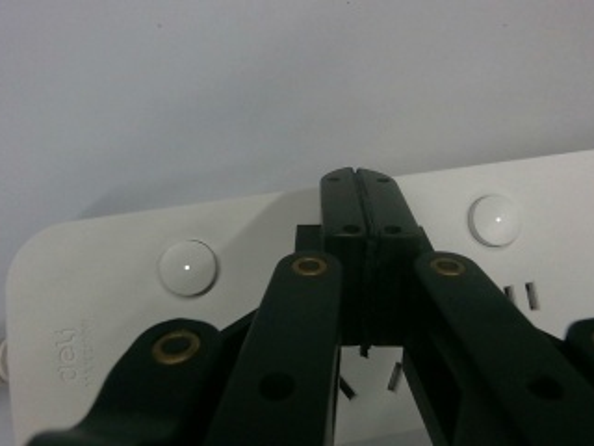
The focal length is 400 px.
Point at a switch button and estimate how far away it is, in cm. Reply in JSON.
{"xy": [188, 268], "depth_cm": 10.6}
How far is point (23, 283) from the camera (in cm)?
10.3
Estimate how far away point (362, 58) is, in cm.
15.2
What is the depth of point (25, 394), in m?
0.098
